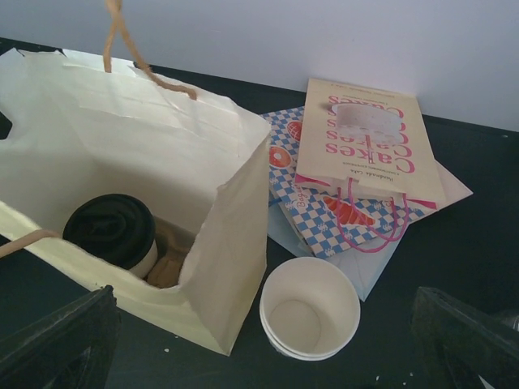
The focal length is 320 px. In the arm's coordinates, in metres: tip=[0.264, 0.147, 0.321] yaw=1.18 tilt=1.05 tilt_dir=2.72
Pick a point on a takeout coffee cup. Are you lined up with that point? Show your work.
Takeout coffee cup: at (309, 303)
Where the gripper would land, going straight down: (247, 380)
Gap right in the image ≈ 0.071 m
Gap up in the image ≈ 0.079 m
Image right, in the arm's axes = (cos(yaw), sin(yaw)) = (cos(1.18), sin(1.18)) = (0.381, 0.925)
Image up, in the arm's axes = (-sin(yaw), cos(yaw)) = (-0.925, 0.381)
Move = gap right · image right + gap up · image up = 0.071 · (0.381, 0.925) + 0.079 · (-0.925, 0.381) = (-0.046, 0.096) m
Goal = tip + move = (0.264, 0.147) + (-0.046, 0.096) = (0.218, 0.243) m
Length of the move = √((-0.046)² + 0.096²) = 0.106 m
Lined up (within 0.02 m)? 0.106 ≥ 0.02, so no
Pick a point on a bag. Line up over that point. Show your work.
Bag: at (94, 133)
Where the gripper would land, going straight down: (247, 380)
Gap right in the image ≈ -0.157 m
Gap up in the image ≈ 0.196 m
Image right, in the arm's axes = (cos(yaw), sin(yaw)) = (cos(1.18), sin(1.18)) = (0.381, 0.925)
Image up, in the arm's axes = (-sin(yaw), cos(yaw)) = (-0.925, 0.381)
Move = gap right · image right + gap up · image up = -0.157 · (0.381, 0.925) + 0.196 · (-0.925, 0.381) = (-0.241, -0.071) m
Goal = tip + move = (0.264, 0.147) + (-0.241, -0.071) = (0.023, 0.076) m
Length of the move = √((-0.241)² + (-0.071)²) = 0.251 m
Lined up already (within 0.02 m)? 0.251 ≥ 0.02, so no
